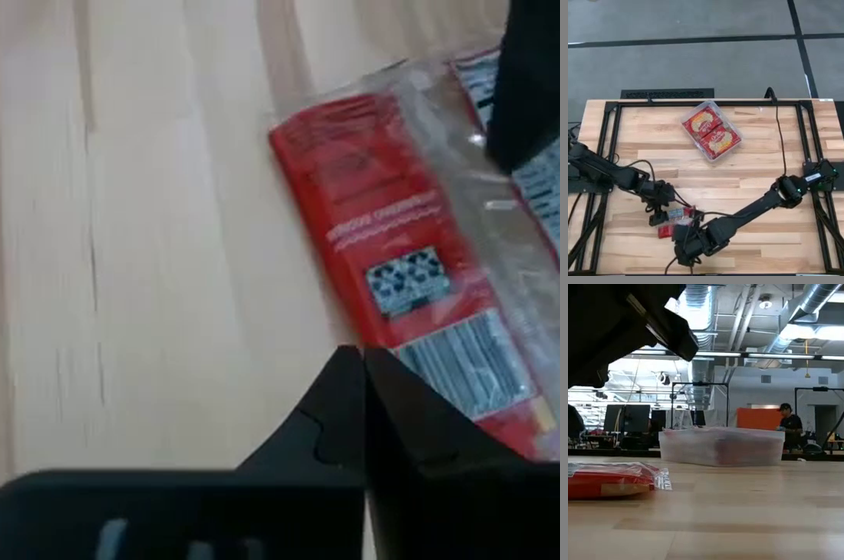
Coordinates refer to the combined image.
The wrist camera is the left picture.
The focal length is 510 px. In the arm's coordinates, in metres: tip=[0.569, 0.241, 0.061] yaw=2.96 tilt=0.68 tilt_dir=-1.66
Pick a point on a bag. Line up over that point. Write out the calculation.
Bag: at (511, 296)
Where the gripper would land: (352, 394)
Error right in the picture ≈ 0.053 m
Error up in the picture ≈ 0.031 m
Picture right, in the arm's axes = (cos(yaw), sin(yaw)) = (cos(2.96), sin(2.96)) = (-0.984, 0.181)
Picture up, in the arm's axes = (-sin(yaw), cos(yaw)) = (-0.181, -0.984)
Move = error right · picture right + error up · picture up = 0.053 · (-0.984, 0.181) + 0.031 · (-0.181, -0.984) = (-0.058, -0.021) m
New position = tip + move = (0.569, 0.241) + (-0.058, -0.021) = (0.511, 0.220) m
Distance to move = √((-0.058)² + (-0.021)²) = 0.062 m
Lined up to begin with (within 0.02 m)? 0.062 ≥ 0.02, so no
